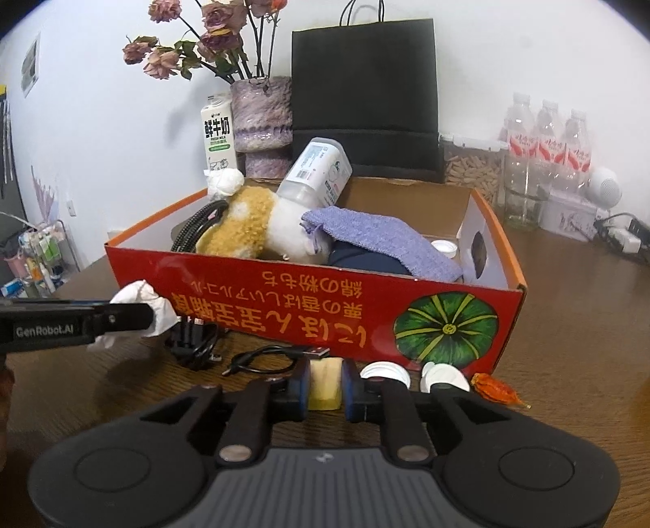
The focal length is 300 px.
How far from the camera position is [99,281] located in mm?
323

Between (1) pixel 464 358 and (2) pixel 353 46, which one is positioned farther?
(2) pixel 353 46

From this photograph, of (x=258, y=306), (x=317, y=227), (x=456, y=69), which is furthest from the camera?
(x=456, y=69)

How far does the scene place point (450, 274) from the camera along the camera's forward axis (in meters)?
0.247

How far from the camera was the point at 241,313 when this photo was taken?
202 mm

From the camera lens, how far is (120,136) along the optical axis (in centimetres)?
75.8

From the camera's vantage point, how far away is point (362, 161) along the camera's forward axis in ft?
1.552

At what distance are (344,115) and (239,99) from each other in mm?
206

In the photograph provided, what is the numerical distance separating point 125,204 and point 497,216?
3.826 ft

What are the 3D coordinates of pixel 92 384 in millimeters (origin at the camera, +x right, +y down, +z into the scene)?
(-185, 72, 177)

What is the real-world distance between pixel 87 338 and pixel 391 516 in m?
0.144

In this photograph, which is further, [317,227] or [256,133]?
[256,133]

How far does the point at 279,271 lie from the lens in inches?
6.68

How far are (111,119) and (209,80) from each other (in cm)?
49.8

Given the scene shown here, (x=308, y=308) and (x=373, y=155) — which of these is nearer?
(x=308, y=308)

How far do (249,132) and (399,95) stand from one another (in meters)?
0.279

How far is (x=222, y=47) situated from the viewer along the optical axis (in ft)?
1.185

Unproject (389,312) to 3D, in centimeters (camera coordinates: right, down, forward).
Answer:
(3.5, 1.1, 16.4)

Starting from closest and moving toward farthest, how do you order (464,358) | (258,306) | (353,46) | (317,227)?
(464,358)
(258,306)
(317,227)
(353,46)

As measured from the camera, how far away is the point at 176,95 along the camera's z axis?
62.5cm

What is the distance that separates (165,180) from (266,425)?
37.32 inches

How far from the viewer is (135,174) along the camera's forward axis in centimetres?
82.4

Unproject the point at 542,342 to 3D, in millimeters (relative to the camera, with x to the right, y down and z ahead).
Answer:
(173, 40, 194)
